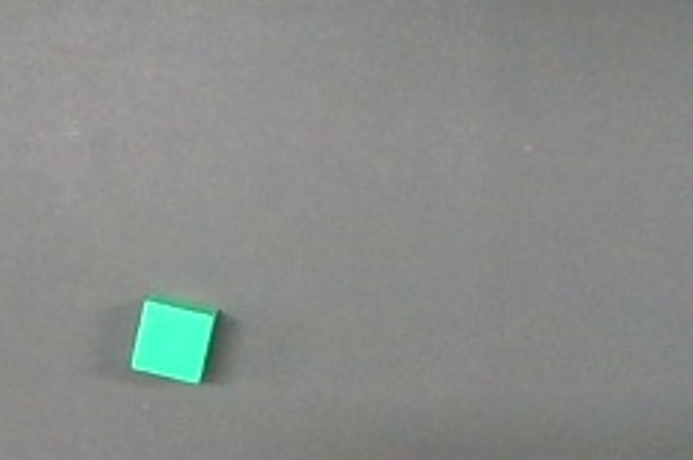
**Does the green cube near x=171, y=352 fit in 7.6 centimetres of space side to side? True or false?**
true

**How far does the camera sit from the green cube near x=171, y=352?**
0.574 metres

